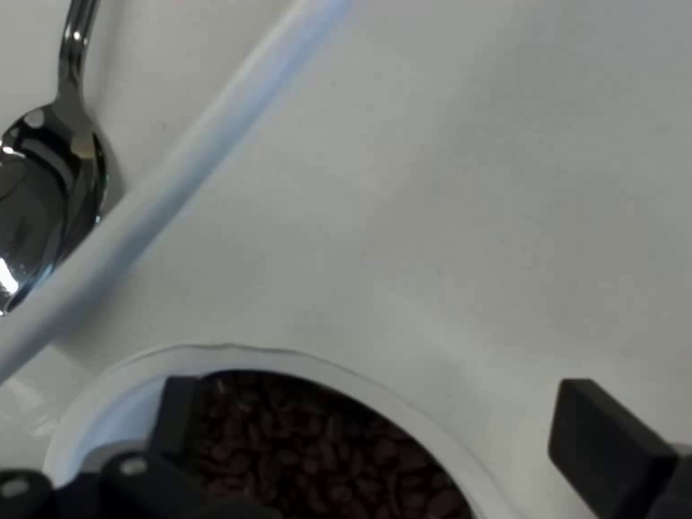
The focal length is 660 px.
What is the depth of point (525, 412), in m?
0.202
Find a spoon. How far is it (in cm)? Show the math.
Position in the image: (35, 199)
Opposite edges: (2, 134), (109, 192)
Span in the image = √((109 − 2)² + (192 − 134)²) = 122 px
Actual span ≈ 4.1 cm
Distance = focal length × actual span / span in the image = 660 × 4.1 / 122 = 22.2 cm
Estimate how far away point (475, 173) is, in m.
0.188
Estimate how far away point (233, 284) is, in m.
0.225
